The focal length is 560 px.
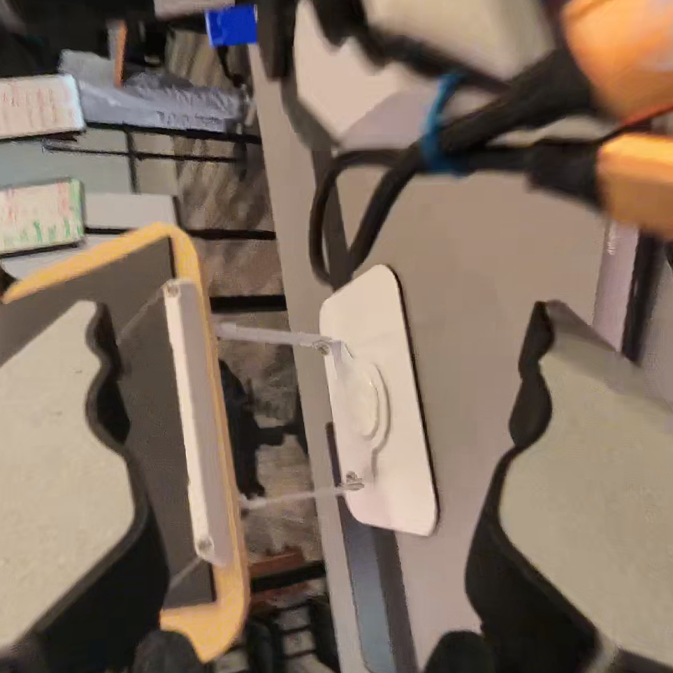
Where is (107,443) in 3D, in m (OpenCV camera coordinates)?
(-0.035, 0.017, 0.084)

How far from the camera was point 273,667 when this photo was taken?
2.021 metres

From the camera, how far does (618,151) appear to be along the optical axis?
0.069 meters

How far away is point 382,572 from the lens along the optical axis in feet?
1.750

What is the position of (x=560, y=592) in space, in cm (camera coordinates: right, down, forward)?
(2.5, 2.9, 6.4)

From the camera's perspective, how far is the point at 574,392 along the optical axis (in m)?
0.095

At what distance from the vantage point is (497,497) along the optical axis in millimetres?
76

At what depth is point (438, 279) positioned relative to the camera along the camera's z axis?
42.0 centimetres

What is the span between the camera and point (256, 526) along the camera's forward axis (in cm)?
352.4

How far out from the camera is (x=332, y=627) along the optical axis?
237.0 cm

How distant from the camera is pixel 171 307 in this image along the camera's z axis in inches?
16.77
